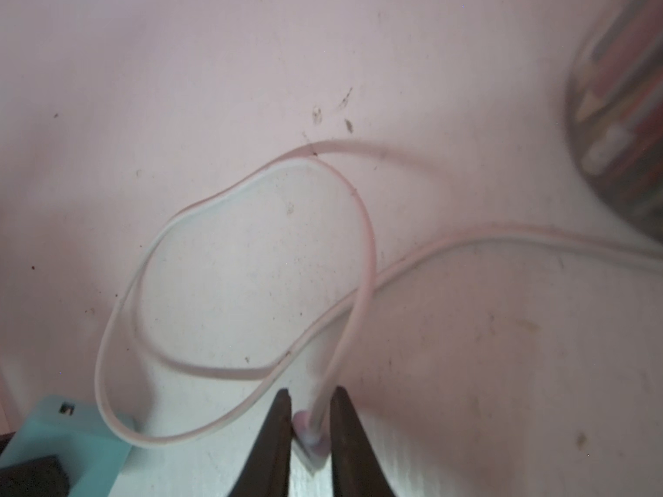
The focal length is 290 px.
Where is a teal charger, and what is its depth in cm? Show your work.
Location: (64, 428)
Edge pixels: (22, 427), (121, 467)
Apparent span = √((121 - 22)² + (467 - 427)²) = 107 px
True span ≈ 4.4 cm
Depth = focal length × true span / apparent span = 290 × 4.4 / 107 = 11.9 cm
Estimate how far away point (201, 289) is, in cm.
13.1
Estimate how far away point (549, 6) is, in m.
0.088
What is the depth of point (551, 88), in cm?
8.6
